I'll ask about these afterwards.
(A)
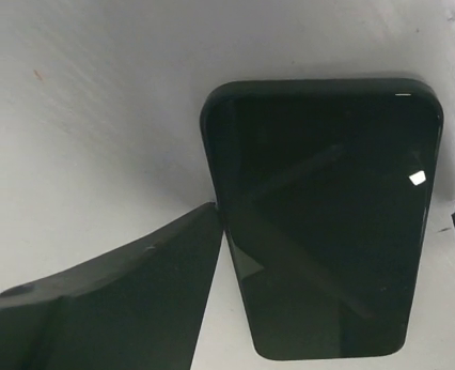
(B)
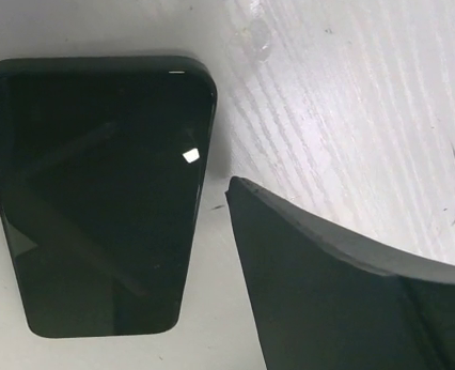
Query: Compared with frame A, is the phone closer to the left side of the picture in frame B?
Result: yes
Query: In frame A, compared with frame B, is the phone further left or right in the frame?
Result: right
